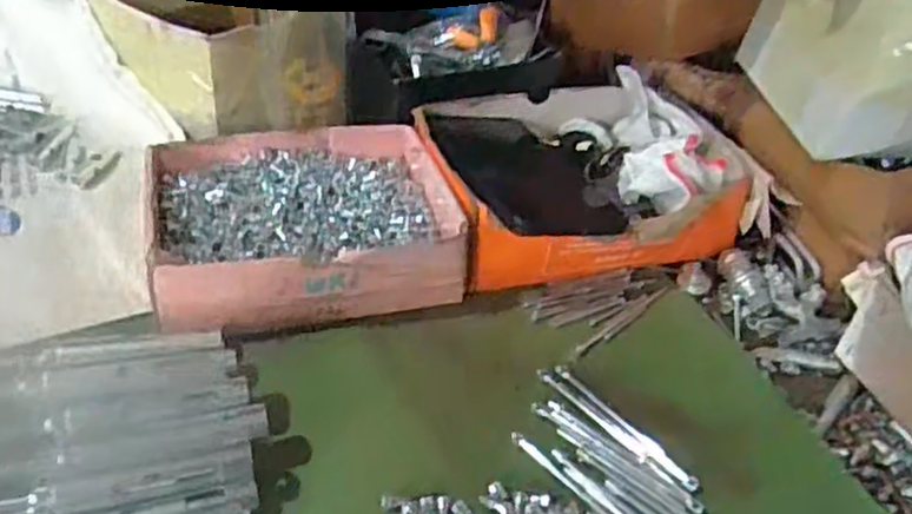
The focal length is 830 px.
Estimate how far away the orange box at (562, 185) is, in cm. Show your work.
Edges: (469, 238), (769, 173)
True size ≈ 20.6 cm
Apparent size = sqrt((769 - 469)^2 + (238 - 173)^2) = 307 px
Depth = focal length * true size / apparent size = 830 * 20.6 / 307 = 55.7 cm
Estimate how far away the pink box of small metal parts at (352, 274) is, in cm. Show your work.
Edges: (145, 242), (466, 218)
True size ≈ 19.8 cm
Apparent size = sqrt((466 - 145)^2 + (242 - 218)^2) = 322 px
Depth = focal length * true size / apparent size = 830 * 19.8 / 322 = 51.0 cm
